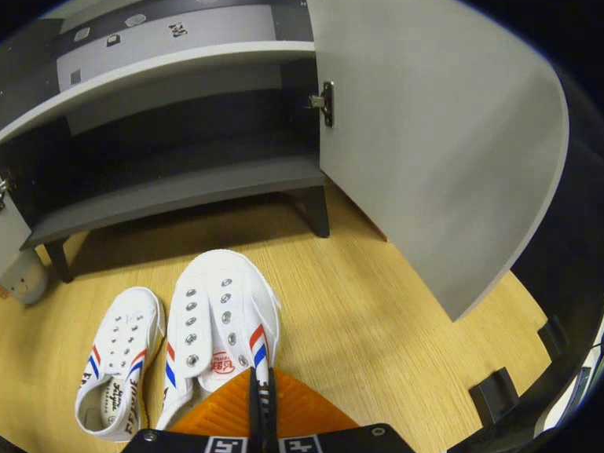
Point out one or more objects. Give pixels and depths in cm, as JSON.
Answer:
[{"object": "wooden floor", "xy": [383, 310], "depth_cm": 28.2}]

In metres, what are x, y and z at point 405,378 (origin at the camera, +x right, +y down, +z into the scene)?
(0.120, 0.173, 0.204)

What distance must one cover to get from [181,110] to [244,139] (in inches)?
7.31

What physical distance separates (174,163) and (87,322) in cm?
32.6

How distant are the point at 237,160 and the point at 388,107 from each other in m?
0.265

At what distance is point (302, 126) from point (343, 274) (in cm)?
33.0

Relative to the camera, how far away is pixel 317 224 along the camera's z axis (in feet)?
1.273

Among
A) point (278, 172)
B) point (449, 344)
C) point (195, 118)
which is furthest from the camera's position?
point (195, 118)

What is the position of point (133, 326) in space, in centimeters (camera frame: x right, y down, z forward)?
(-17.4, 11.7, 19.9)

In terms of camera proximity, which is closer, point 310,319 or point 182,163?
point 310,319

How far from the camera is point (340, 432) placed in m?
0.058

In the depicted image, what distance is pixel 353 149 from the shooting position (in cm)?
24.8

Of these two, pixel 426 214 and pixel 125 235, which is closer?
pixel 426 214

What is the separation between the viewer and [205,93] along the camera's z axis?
47.9cm

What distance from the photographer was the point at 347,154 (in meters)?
0.264

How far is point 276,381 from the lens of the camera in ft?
0.347

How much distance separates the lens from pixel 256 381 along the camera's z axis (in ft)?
0.338

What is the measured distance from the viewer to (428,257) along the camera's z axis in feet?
0.571
